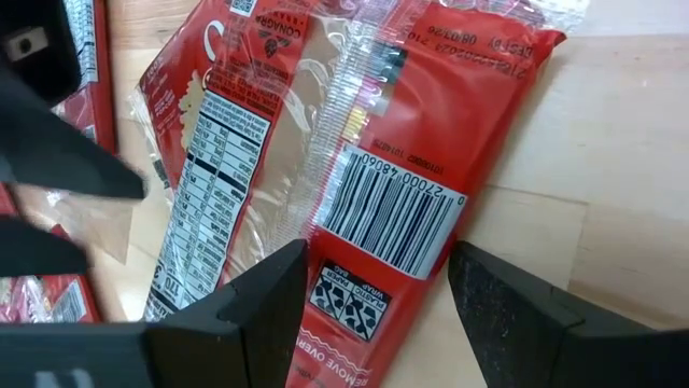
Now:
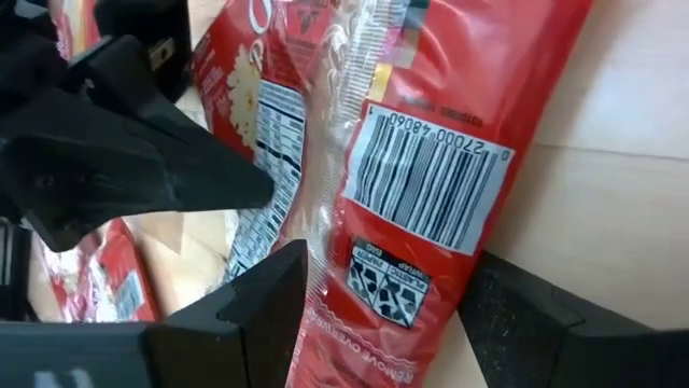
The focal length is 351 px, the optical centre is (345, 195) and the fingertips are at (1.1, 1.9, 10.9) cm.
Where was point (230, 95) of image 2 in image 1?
[182, 119]
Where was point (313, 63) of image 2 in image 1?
[278, 90]
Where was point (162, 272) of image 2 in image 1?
[105, 282]
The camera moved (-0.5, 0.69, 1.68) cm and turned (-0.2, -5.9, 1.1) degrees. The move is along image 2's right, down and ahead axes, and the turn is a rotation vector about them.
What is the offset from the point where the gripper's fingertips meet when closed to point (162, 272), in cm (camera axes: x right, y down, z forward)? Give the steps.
Match in image 1: (105, 282)
Lens distortion: small
With the camera's turn undone = (105, 282) rotated by (0.2, 5.9, -1.1) degrees = (156, 279)
Disparity in y = 279 - 272 = 7 px, too small to triangulate
Depth: about 22.4 cm
Right of the camera = (x - centre x) * depth / focal length = (162 - 345) * 22.4 / 351 = -11.7 cm
Down from the camera = (y - centre y) * depth / focal length = (272 - 195) * 22.4 / 351 = 4.9 cm
Offset = (right, down, depth) - fingertips = (-11.7, 4.9, 22.4) - (1.1, 1.9, 10.9) = (-12.8, 3.0, 11.5) cm
If I closed now, would that point be between the fingertips? no
